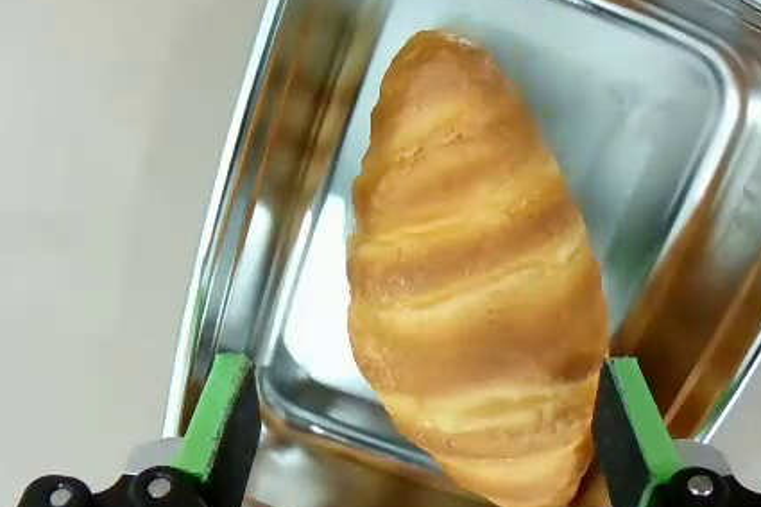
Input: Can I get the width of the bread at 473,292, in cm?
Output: Just about 6.2 cm.
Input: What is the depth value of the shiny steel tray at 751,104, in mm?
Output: 162 mm.
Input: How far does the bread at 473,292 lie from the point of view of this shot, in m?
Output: I'd say 0.147 m.
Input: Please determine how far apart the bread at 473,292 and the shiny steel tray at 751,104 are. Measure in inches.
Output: approx 3.6 in
